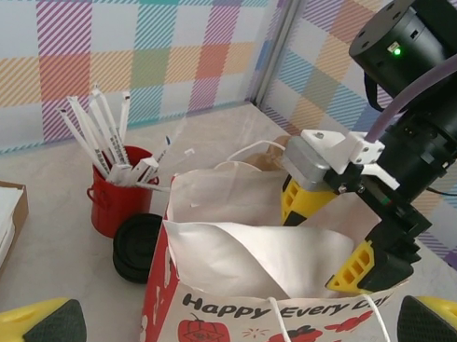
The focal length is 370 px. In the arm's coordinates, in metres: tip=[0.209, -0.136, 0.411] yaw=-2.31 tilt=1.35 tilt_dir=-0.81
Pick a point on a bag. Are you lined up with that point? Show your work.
Bag: at (243, 340)
Going straight down, the gripper lands: below the image
Offset right in the image ≈ 0.074 m
Offset up in the image ≈ 0.116 m
Image right, in the arm's axes = (cos(yaw), sin(yaw)) = (cos(-2.31), sin(-2.31)) = (-0.674, -0.739)
Image up, in the arm's axes = (-sin(yaw), cos(yaw)) = (0.739, -0.674)
Move = offset right · image right + offset up · image up = 0.074 · (-0.674, -0.739) + 0.116 · (0.739, -0.674) = (0.036, -0.133) m
Goal = tip + move = (0.209, -0.136) + (0.036, -0.133) = (0.245, -0.269) m
Distance to move = √(0.036² + (-0.133)²) = 0.138 m
Lined up (within 0.02 m)? 0.138 ≥ 0.02, so no
